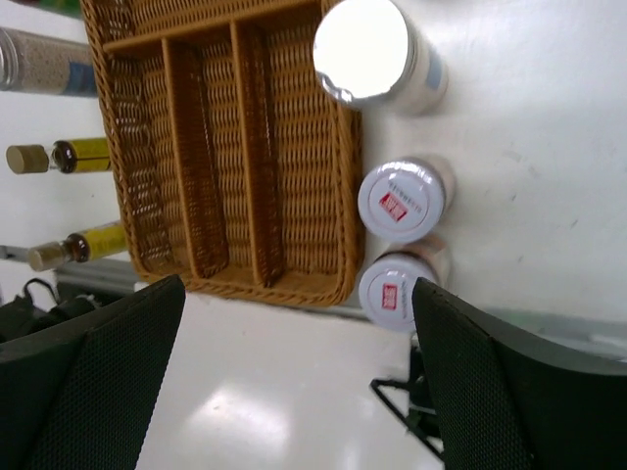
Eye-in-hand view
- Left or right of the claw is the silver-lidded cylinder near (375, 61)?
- right
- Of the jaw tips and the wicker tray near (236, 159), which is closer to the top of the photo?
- the wicker tray near (236, 159)
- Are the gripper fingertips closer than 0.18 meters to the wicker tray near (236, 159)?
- nope
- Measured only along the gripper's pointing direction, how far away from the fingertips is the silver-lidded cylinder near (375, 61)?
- 0.128 meters
